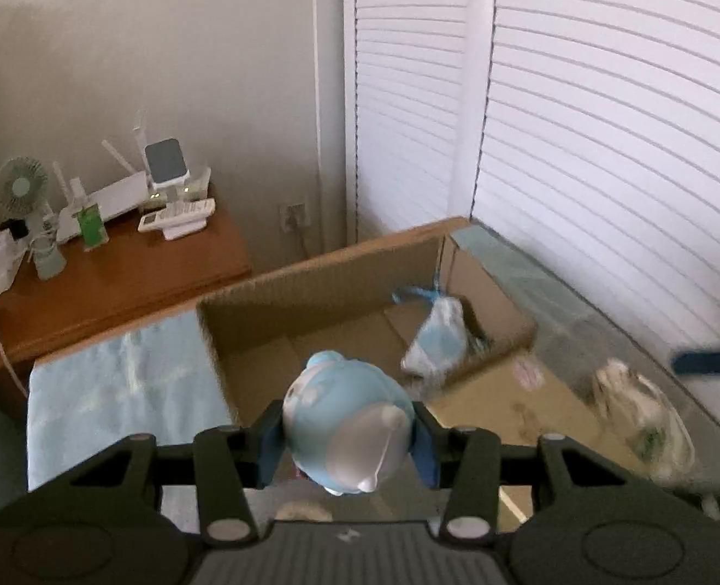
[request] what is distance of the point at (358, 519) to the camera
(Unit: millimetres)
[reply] About 235 millimetres.
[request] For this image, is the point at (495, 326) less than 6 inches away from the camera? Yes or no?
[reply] No.
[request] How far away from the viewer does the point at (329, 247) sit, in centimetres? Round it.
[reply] About 111 centimetres from the camera.
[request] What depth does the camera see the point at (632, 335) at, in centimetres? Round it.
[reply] 37 centimetres.
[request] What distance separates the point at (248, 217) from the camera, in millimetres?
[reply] I'd estimate 952 millimetres.
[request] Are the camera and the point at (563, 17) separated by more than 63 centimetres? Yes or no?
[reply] No.
